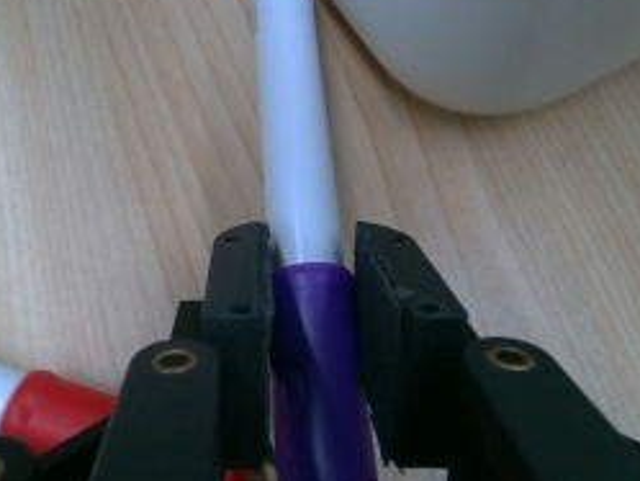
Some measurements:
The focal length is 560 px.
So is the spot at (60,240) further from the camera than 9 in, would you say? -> no
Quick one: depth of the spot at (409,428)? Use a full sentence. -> In camera coordinates, the spot at (409,428) has a depth of 3.2 in.
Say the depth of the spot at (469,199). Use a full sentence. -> Relative to the camera, the spot at (469,199) sits at a depth of 5.8 in.
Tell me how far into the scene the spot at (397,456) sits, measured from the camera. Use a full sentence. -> By my estimate, the spot at (397,456) is 3.2 in from the camera.
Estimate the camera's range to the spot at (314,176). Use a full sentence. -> The camera sees the spot at (314,176) at a depth of 4.3 in.
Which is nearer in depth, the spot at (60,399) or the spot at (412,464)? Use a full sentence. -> Looking at the spot at (60,399) and the spot at (412,464), the camera sits closer to the spot at (412,464).
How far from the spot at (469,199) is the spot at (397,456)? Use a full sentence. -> The distance separating the spot at (397,456) and the spot at (469,199) is roughly 3.2 in.
